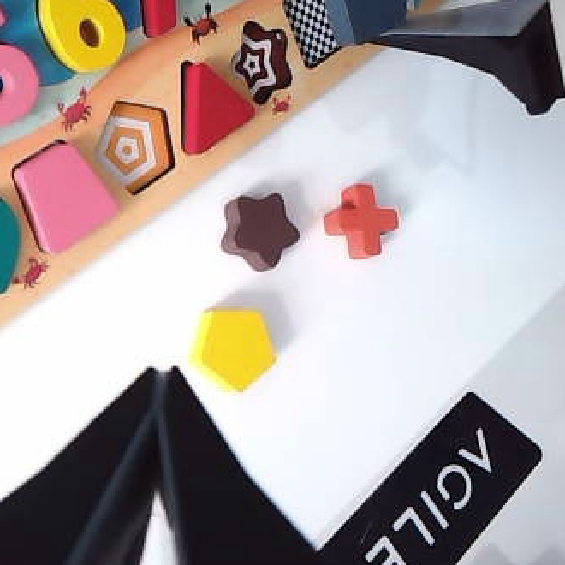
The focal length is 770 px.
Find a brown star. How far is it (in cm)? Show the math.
Pixel: (259, 237)
Edge pixels: (240, 198), (273, 266)
Apparent size = √((273 − 240)² + (266 − 198)²) = 76 px
Real size ≈ 3.2 cm
Depth = focal length × real size / apparent size = 770 × 3.2 / 76 = 32.4 cm
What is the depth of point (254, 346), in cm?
32.1
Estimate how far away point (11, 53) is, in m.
0.267
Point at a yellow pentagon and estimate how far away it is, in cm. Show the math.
Pixel: (231, 353)
Edge pixels: (192, 350), (273, 350)
Apparent size = 273 − 192 = 81 px
Real size ≈ 3.5 cm
Depth = focal length × real size / apparent size = 770 × 3.5 / 81 = 33.3 cm
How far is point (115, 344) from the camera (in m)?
0.310
